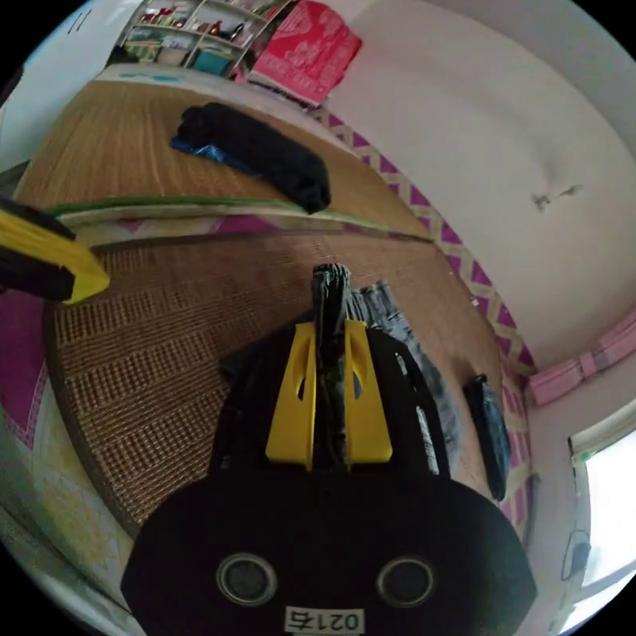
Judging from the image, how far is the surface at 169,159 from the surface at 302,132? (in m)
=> 1.175 m
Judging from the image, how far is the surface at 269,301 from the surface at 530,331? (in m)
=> 2.214 m
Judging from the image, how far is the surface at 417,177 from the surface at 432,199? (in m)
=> 0.256 m
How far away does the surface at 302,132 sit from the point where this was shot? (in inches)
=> 44.7 in
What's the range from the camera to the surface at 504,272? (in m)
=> 1.477 m
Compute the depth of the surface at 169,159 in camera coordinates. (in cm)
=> 33.5 cm
